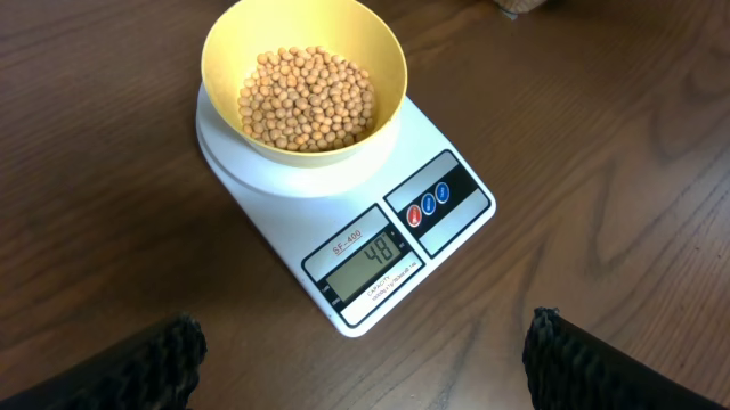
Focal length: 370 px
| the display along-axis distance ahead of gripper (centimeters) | 14 |
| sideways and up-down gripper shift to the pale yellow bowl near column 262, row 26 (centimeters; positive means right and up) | -7, +7 |
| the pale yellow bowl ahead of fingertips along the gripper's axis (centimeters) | 20 |
